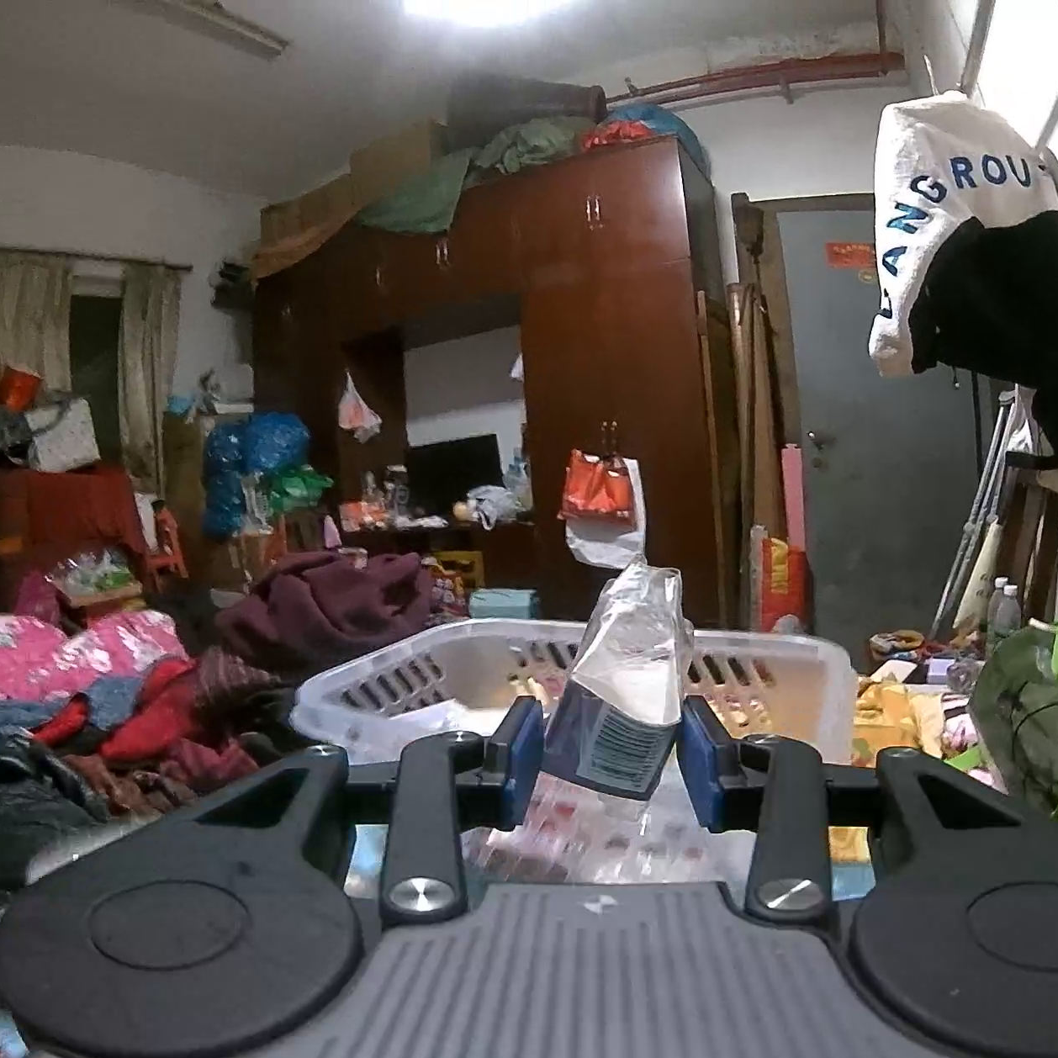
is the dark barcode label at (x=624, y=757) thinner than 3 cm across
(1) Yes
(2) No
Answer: (1) Yes
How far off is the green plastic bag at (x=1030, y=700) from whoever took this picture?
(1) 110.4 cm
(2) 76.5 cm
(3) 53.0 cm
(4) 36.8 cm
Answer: (2) 76.5 cm
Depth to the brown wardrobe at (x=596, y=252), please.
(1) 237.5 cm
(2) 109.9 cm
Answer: (1) 237.5 cm
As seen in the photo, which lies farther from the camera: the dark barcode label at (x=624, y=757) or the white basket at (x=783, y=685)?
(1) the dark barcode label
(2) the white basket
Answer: (2) the white basket
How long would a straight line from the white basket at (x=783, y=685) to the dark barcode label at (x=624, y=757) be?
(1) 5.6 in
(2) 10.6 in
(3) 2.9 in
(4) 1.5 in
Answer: (2) 10.6 in
